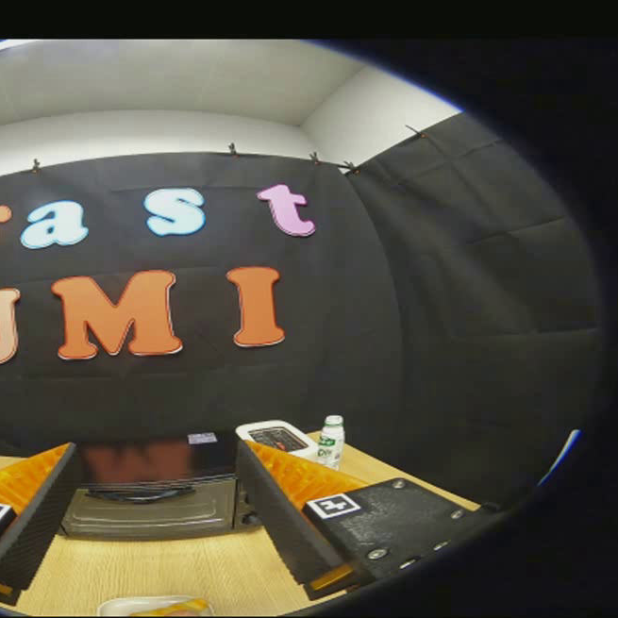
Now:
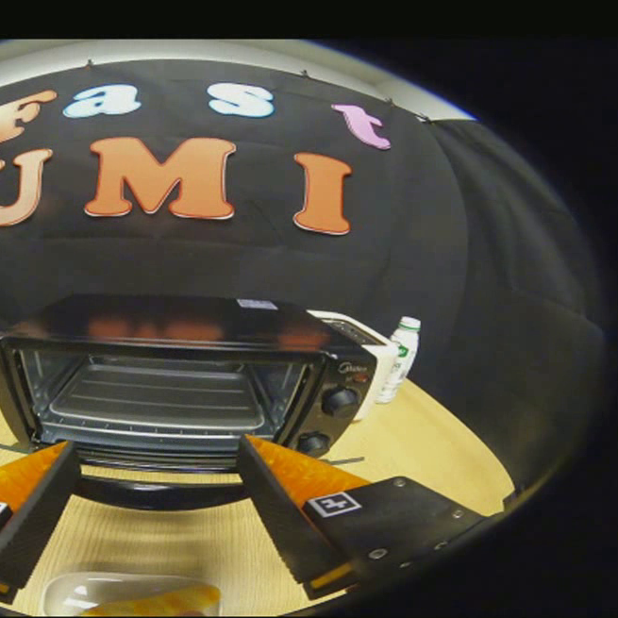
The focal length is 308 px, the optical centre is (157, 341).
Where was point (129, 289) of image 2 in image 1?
[104, 416]
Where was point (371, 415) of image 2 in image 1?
hidden
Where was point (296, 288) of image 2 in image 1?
[244, 399]
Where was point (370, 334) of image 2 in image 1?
[298, 437]
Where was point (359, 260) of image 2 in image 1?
[297, 360]
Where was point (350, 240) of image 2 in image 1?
[287, 344]
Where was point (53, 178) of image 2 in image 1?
[25, 320]
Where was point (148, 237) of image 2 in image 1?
[115, 375]
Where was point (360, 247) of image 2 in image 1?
[297, 348]
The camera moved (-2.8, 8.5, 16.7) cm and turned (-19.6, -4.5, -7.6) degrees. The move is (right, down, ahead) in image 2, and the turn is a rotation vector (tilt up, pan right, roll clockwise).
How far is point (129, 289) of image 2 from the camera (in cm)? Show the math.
Same point in image 1: (104, 416)
Lens distortion: too large to triangulate
Estimated depth ≈ 81.7 cm
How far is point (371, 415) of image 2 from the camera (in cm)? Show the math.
Same point in image 1: hidden, so can't triangulate
Estimated depth ≈ 42.8 cm
